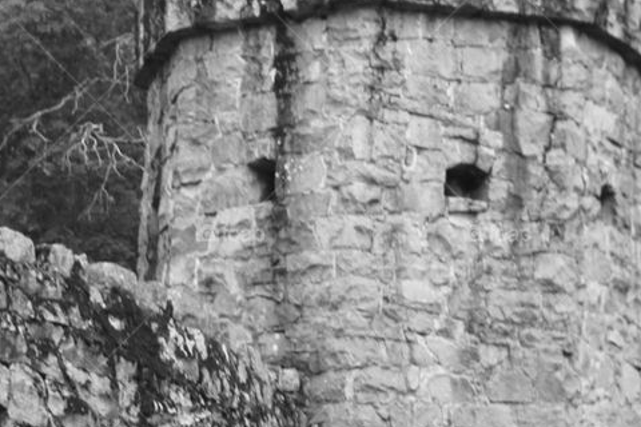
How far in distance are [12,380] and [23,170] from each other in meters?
15.8

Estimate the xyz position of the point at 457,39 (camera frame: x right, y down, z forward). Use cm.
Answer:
(73, -93, 2068)

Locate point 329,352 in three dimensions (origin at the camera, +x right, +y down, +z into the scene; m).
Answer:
(0.05, 0.72, 20.00)

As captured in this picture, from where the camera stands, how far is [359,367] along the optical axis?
19958 mm

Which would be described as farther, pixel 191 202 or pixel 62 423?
pixel 191 202

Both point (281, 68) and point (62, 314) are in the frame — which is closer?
point (62, 314)

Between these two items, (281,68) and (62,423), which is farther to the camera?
(281,68)

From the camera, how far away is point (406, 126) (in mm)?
20437

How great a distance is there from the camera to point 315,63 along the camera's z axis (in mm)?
20582

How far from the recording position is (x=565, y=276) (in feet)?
67.6

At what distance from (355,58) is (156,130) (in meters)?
1.88

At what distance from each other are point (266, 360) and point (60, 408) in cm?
284

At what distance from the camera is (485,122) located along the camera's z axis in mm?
20605

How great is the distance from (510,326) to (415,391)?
0.70m

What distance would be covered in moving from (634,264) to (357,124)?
6.90 feet

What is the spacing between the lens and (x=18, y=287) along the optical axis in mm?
17227

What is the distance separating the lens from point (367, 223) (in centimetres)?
2020

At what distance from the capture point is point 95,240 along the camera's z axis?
103 feet

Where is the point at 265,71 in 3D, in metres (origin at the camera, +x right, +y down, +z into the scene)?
(-0.30, -0.76, 20.79)

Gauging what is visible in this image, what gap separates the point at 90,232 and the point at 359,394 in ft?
41.1

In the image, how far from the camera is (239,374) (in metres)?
19.3
